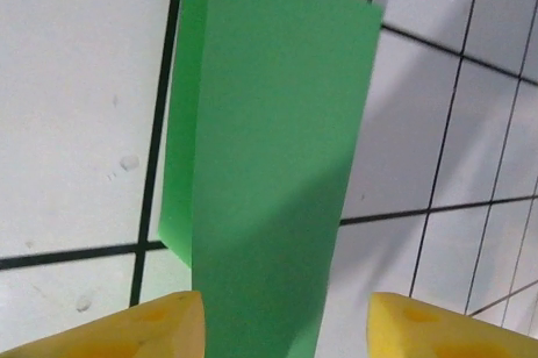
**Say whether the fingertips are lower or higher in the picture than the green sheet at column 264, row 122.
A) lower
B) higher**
A

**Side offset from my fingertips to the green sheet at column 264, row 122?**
0.7 cm left

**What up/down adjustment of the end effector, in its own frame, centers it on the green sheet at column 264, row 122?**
0.2 cm up

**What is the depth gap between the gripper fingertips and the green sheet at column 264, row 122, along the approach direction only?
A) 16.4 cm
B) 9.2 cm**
B

